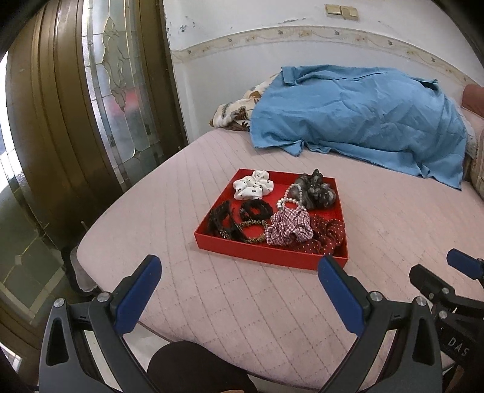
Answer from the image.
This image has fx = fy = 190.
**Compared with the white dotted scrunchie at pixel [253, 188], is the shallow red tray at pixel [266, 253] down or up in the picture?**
down

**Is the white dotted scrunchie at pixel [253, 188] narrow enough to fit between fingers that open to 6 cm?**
no

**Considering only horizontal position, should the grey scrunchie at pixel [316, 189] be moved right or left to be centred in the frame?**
left

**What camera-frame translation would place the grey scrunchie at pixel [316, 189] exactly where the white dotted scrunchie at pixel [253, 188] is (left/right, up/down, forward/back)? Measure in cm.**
left 12.3; up 0.3; forward 3.7

